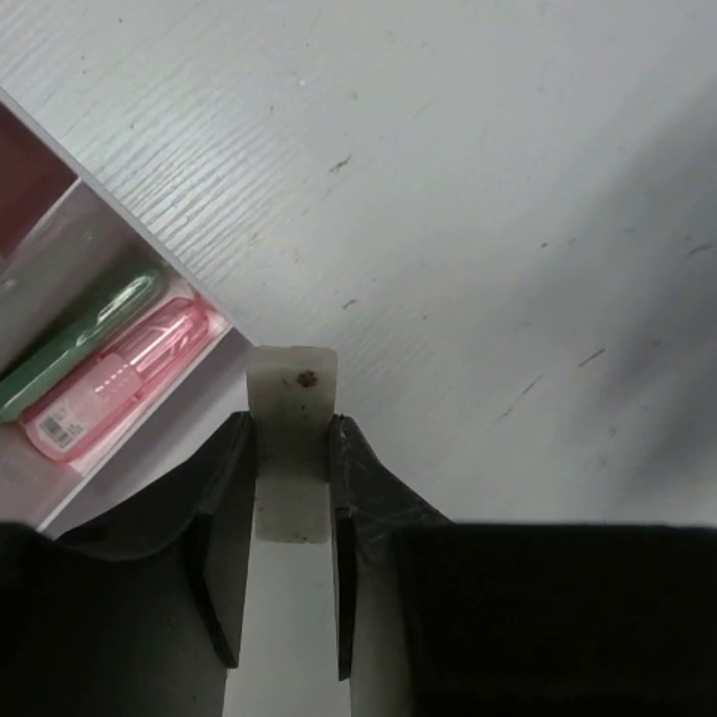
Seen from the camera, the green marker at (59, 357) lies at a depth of 224 millimetres.
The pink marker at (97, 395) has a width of 25 millimetres.
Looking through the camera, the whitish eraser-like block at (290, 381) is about 138 millimetres away.
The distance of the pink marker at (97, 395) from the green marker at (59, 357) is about 21 millimetres.
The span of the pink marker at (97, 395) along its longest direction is 87 millimetres.
